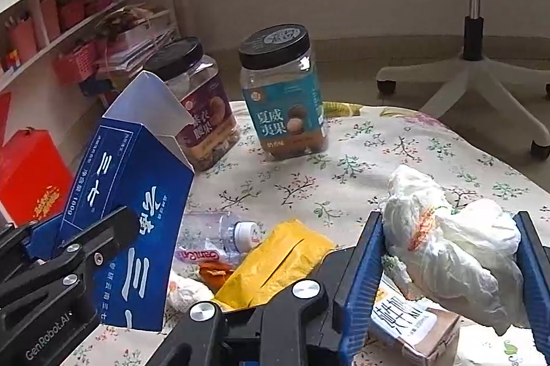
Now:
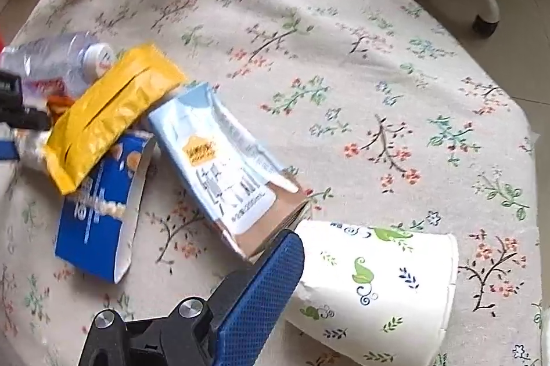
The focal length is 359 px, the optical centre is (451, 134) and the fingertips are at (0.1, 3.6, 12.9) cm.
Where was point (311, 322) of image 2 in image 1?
out of view
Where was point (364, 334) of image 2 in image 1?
out of view
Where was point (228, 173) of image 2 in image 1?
[395, 307]
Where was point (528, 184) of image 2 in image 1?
out of view
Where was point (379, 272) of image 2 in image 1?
[520, 346]
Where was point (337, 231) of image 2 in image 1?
[488, 328]
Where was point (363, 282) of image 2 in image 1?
[511, 353]
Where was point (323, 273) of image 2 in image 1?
[484, 354]
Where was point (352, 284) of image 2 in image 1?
[505, 356]
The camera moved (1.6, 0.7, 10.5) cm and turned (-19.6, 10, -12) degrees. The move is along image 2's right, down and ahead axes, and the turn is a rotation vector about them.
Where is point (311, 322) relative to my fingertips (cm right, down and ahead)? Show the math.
In image 1: out of view, so can't triangulate
Depth ≈ 13.8 cm
Right of the camera ≈ -6.4 cm
Down from the camera ≈ 8.5 cm
Offset = (right, down, depth) − fingertips = (-6.4, 8.5, 13.8) − (0.1, 3.6, 12.9) = (-6.5, 4.9, 0.9) cm
Between the fingers? no
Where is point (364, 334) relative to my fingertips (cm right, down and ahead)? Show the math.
In image 1: out of view, so can't triangulate
Depth ≈ 13.8 cm
Right of the camera ≈ -3.9 cm
Down from the camera ≈ 8.9 cm
Offset = (right, down, depth) − fingertips = (-3.9, 8.9, 13.8) − (0.1, 3.6, 12.9) = (-4.0, 5.3, 0.9) cm
Between the fingers? no
